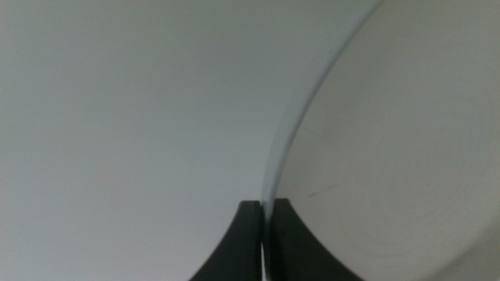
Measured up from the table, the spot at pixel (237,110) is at 0.0 in.
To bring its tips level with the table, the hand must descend 4.9 in.
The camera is 9.1 in above the table.
